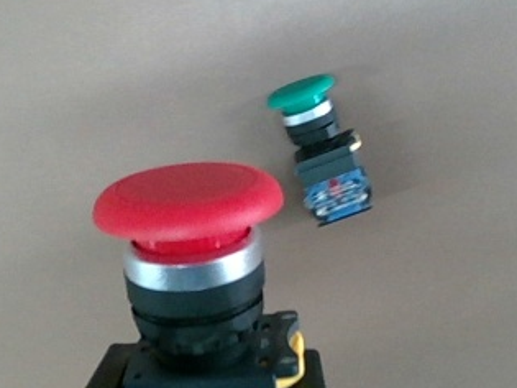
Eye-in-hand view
I'd like to know the width of the red button. Measure in cm. Answer in a sentence.
The red button is approximately 3.6 cm in width.

